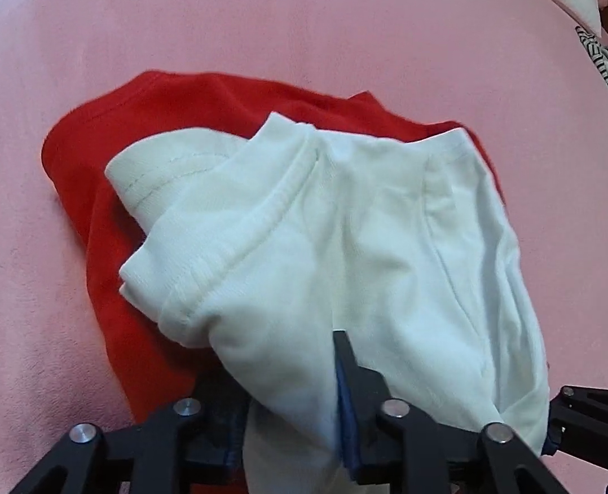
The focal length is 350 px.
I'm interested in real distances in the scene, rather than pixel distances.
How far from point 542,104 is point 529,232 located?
0.226 metres

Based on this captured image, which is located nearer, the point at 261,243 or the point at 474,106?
the point at 261,243

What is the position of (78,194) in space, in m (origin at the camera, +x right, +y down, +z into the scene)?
(-0.095, -0.023, 0.123)

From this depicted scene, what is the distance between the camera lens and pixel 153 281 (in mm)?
88

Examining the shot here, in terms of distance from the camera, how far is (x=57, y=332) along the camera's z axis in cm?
12.4

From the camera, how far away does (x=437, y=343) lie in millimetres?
117

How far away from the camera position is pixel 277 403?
0.089m

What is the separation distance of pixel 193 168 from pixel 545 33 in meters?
0.807

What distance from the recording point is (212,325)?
8.4cm

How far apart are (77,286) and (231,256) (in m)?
0.093

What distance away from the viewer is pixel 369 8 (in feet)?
0.929

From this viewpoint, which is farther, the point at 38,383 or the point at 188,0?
the point at 188,0

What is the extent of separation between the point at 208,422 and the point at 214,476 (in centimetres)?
1.5

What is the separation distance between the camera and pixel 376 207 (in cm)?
14.2

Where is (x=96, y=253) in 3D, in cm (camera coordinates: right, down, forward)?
(-8.0, 0.2, 11.7)

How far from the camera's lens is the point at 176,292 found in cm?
8.4

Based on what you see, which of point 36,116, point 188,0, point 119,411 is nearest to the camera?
point 119,411
